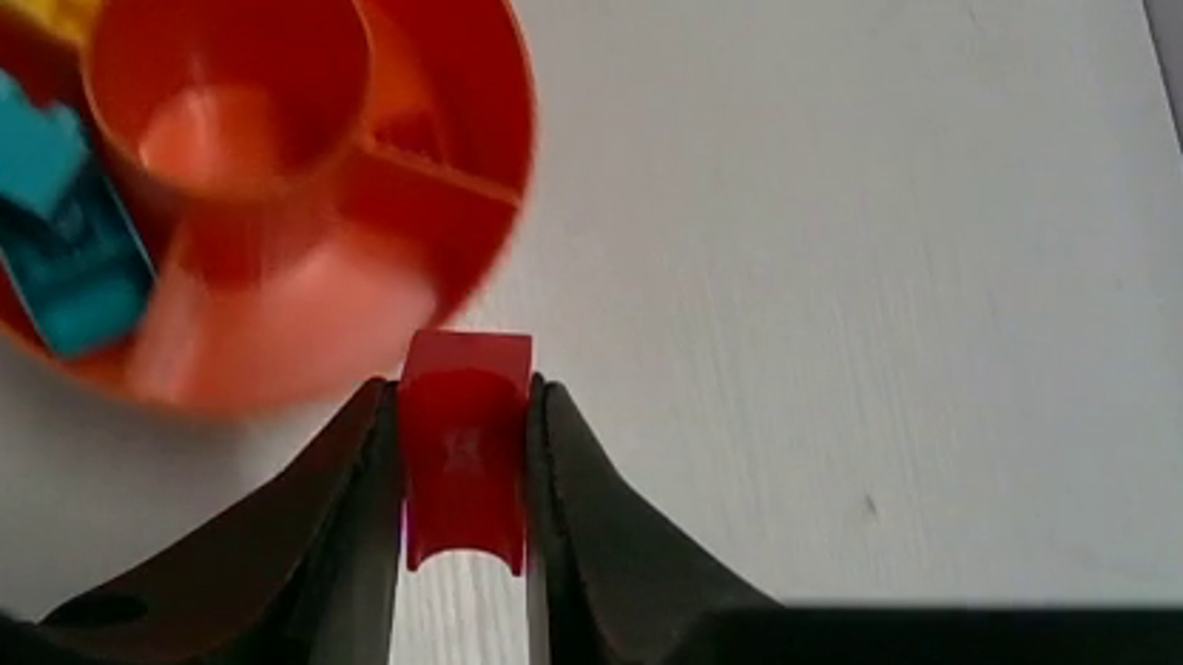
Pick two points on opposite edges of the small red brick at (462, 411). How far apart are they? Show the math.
Actual size ≈ 2.8 cm
Edges: (461, 549), (464, 333)
Size in pixels = sqrt((464 - 461)^2 + (549 - 333)^2) = 216 px
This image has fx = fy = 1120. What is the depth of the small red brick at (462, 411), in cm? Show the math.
Depth = focal length * actual size / size in pixels = 1120 * 2.8 / 216 = 14.5 cm
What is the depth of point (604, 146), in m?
0.387
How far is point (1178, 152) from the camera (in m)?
0.441
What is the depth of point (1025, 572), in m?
0.390
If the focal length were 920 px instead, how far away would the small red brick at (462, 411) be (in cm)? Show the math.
Depth = focal length * actual size / size in pixels = 920 * 2.8 / 216 = 11.9 cm
